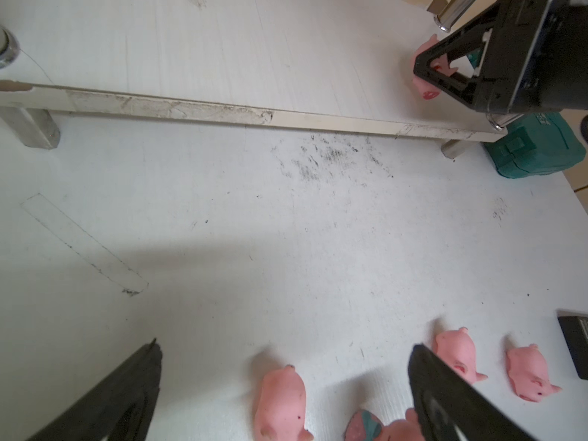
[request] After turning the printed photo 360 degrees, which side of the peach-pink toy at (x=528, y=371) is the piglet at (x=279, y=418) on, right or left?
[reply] Left
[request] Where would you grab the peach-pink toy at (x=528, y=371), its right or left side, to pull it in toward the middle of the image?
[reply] Left
